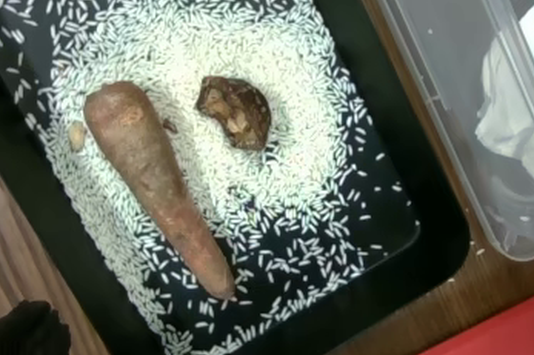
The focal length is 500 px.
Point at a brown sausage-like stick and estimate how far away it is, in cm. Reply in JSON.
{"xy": [122, 117], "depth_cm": 23.3}
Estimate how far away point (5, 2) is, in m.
0.252
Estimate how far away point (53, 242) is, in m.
0.234
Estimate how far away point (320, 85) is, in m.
0.283
